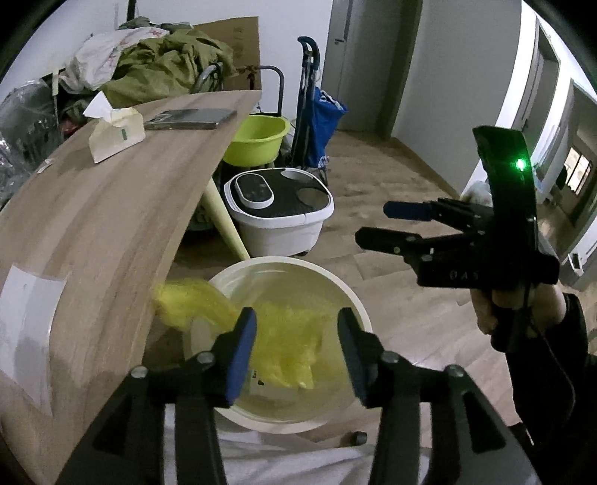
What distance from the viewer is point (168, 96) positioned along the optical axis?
1.582 ft

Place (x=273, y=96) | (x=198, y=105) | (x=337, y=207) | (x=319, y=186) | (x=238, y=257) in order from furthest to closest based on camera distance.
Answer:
(x=273, y=96), (x=337, y=207), (x=319, y=186), (x=238, y=257), (x=198, y=105)

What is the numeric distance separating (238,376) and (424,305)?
1.10m

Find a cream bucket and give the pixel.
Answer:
(334, 280)

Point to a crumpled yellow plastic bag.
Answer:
(284, 335)

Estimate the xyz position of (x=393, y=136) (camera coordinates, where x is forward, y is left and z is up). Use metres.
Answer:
(2.162, -1.107, 1.329)

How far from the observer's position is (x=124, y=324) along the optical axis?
0.368ft

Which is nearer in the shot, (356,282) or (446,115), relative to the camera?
(356,282)

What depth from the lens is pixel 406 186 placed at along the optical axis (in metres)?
1.60

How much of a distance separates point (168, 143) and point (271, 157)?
0.85 metres

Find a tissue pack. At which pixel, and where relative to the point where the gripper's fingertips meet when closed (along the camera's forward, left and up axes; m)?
(115, 134), offset (0.092, 0.263, 0.212)

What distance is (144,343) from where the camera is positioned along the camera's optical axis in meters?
0.12

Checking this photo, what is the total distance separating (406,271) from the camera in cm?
106.9

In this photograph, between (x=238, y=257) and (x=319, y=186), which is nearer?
(x=238, y=257)

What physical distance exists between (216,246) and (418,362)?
1.06 metres

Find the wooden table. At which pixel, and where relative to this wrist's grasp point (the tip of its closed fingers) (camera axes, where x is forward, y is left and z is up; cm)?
(111,209), offset (4.3, 18.5, 8.1)

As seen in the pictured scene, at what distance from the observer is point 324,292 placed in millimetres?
329

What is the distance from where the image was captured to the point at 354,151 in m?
1.89

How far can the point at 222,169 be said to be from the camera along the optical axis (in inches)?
48.33

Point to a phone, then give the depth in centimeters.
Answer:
(190, 119), 29.0 centimeters

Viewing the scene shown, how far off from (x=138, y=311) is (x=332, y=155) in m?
1.92

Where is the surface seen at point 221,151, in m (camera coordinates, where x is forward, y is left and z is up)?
(0.253, 0.091, 0.127)
